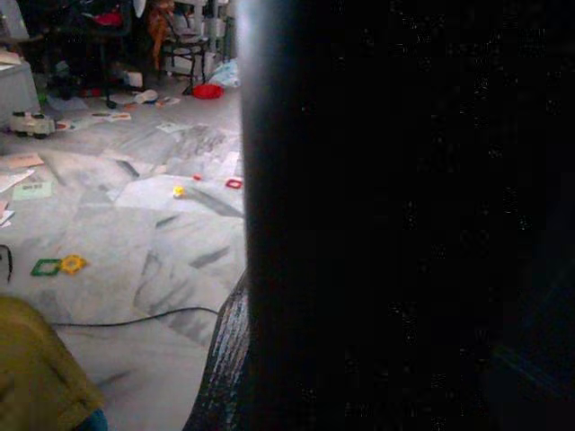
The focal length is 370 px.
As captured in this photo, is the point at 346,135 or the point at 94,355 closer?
the point at 346,135

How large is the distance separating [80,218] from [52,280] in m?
0.300

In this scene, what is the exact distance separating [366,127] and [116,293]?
108.8 cm

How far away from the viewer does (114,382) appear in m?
0.806

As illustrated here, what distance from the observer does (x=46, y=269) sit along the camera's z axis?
104.2cm

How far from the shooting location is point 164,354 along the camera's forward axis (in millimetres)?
870

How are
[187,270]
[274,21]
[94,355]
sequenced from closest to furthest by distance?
1. [274,21]
2. [94,355]
3. [187,270]

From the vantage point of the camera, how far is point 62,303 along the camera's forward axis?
95.2cm

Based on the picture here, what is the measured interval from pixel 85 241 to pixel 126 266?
0.625ft

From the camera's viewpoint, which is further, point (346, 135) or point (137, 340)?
point (137, 340)

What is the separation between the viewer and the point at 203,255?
1173 mm

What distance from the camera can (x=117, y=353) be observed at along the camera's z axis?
0.860 meters

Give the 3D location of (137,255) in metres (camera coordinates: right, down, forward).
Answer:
(-0.468, 0.134, 1.137)

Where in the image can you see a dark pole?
(358, 224)

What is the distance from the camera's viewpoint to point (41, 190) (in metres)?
1.363

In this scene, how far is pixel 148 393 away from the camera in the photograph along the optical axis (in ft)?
2.605

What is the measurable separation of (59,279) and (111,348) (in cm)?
29.8

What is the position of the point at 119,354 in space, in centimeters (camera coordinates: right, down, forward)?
(-39.8, 33.3, 85.8)
